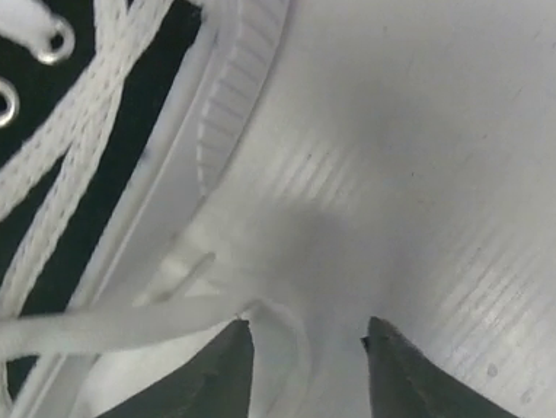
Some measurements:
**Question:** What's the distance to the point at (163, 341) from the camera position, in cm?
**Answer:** Roughly 15.8 cm from the viewpoint.

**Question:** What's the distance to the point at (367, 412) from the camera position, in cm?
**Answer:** Roughly 15.1 cm from the viewpoint.

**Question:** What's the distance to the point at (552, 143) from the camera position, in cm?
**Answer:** Roughly 14.0 cm from the viewpoint.

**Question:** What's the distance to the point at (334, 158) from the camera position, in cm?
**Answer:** Roughly 14.9 cm from the viewpoint.

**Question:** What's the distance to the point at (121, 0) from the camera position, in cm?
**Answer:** Roughly 11.2 cm from the viewpoint.

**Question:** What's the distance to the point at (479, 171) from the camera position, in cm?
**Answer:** Roughly 14.3 cm from the viewpoint.

